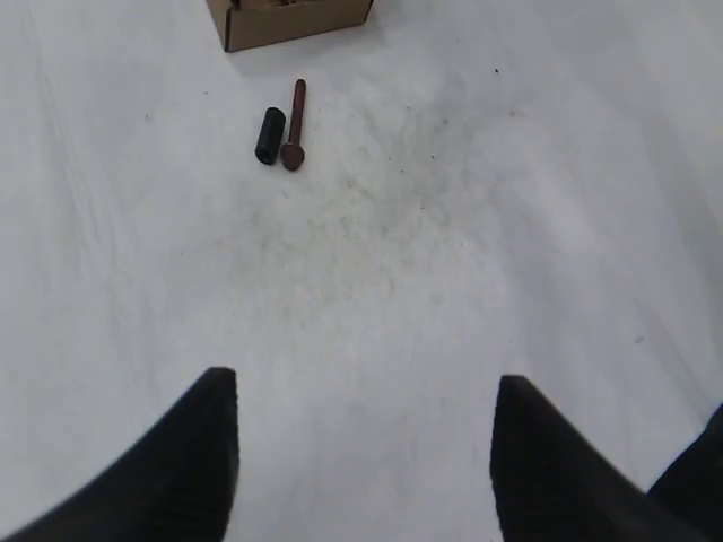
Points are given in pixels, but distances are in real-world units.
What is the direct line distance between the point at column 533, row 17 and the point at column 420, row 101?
18.0 centimeters
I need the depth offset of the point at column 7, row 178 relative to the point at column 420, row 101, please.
-12.0 centimeters
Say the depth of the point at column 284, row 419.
34.2 centimeters
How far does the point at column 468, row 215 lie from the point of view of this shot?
44.3 centimeters
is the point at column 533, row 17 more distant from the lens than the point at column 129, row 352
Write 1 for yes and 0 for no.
1
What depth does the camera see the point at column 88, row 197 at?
37.0 centimeters
